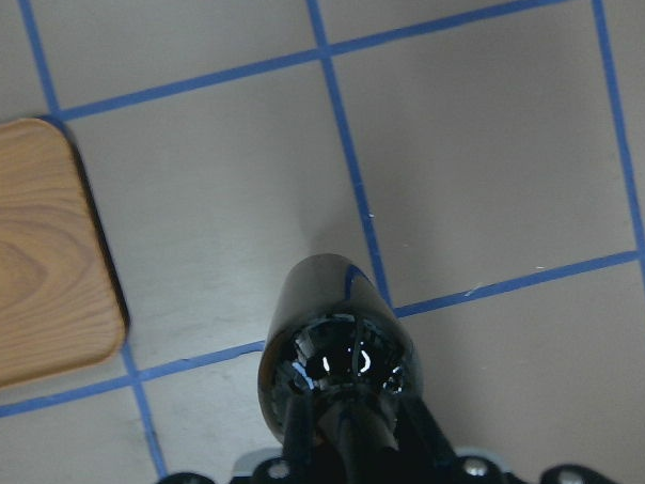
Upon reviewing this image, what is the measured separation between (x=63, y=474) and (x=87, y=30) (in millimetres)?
411

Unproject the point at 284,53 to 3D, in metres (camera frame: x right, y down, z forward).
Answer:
(-0.034, -0.167, 0.441)

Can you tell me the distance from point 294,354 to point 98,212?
320mm

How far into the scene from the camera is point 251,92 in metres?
0.442

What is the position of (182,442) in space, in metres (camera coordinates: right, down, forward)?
(-0.133, 0.190, 0.464)

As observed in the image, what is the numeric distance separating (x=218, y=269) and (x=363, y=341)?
27.8 centimetres

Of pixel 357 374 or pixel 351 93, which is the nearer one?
pixel 357 374

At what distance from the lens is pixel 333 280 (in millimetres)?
264

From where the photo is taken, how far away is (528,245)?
1.496 feet

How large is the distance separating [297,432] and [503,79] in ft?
1.329

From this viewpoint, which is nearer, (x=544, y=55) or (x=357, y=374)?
(x=357, y=374)

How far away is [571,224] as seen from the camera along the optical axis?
1.494 feet

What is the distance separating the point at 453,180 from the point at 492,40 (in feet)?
0.420

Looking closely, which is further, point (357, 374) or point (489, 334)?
point (489, 334)

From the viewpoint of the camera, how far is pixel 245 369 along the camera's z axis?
0.460m

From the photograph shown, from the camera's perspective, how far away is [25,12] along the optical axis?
43.4 cm

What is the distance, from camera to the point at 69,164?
442 mm

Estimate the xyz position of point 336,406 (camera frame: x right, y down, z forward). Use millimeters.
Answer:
(5, 57, 171)

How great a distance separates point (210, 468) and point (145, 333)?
0.143 m

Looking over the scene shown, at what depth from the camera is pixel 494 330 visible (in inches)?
18.17

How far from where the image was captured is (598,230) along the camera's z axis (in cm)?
45.6
